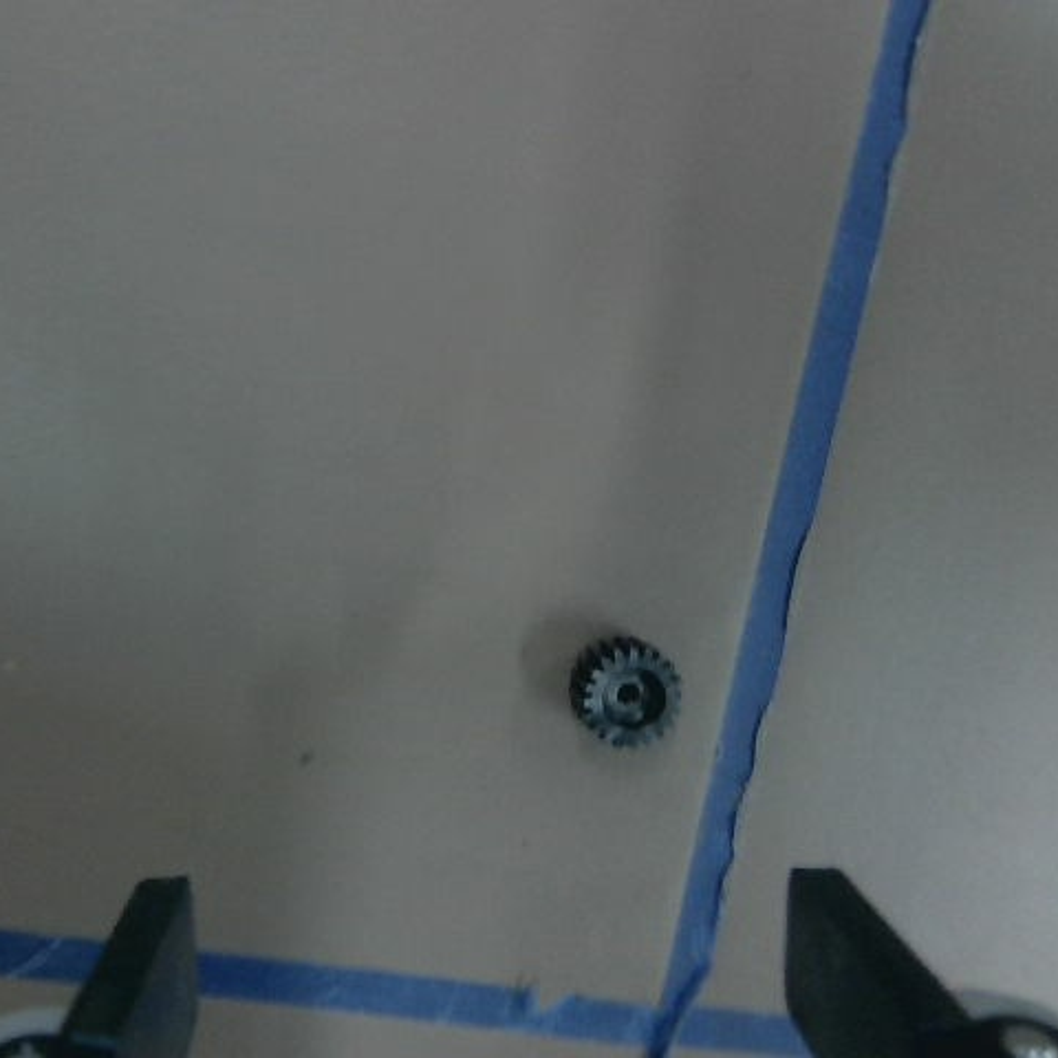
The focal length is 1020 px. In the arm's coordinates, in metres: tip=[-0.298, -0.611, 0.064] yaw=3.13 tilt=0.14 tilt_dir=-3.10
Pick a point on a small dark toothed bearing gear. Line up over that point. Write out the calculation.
Small dark toothed bearing gear: at (627, 688)
Going straight down, the gripper lands at: (426, 773)
Error right in the picture ~ 0.043 m
Error up in the picture ~ 0.016 m
Picture right, in the arm's axes = (cos(yaw), sin(yaw)) = (cos(3.13), sin(3.13)) = (-1.000, 0.012)
Picture up, in the arm's axes = (-sin(yaw), cos(yaw)) = (-0.012, -1.000)
Move = error right * picture right + error up * picture up = 0.043 * (-1.000, 0.012) + 0.016 * (-0.012, -1.000) = (-0.043, -0.015) m
New position = tip + move = (-0.298, -0.611) + (-0.043, -0.015) = (-0.341, -0.626) m
Distance to move = sqrt((-0.043)**2 + (-0.015)**2) = 0.046 m
Lined up before the move (within 0.02 m)? 0.046 >= 0.02, so no
